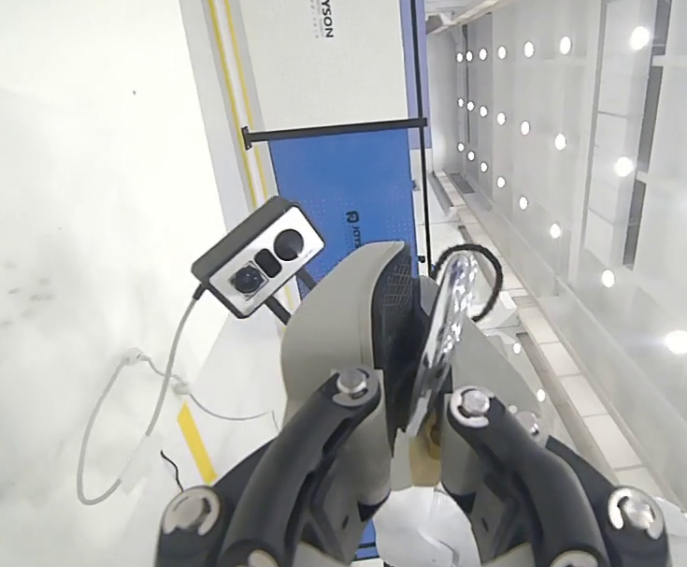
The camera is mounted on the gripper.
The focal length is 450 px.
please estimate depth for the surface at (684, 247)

The range from the camera to the surface at (684, 247) is 4305 millimeters.

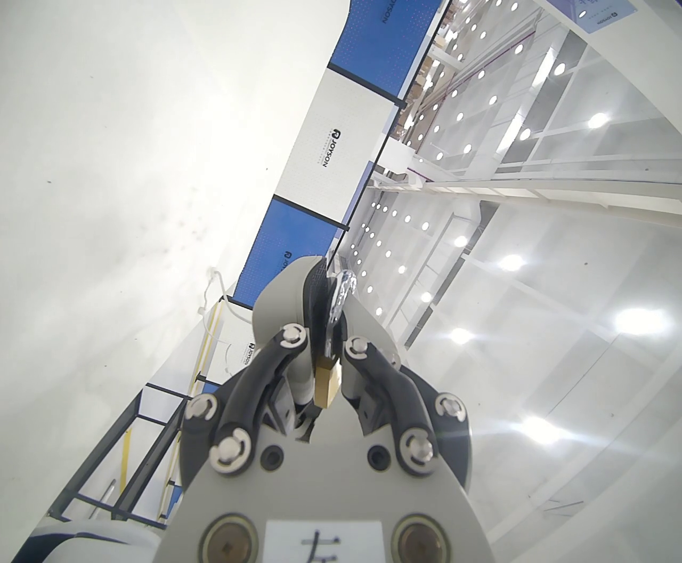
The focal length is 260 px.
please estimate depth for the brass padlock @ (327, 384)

The range from the camera to the brass padlock @ (327, 384) is 114 millimeters.

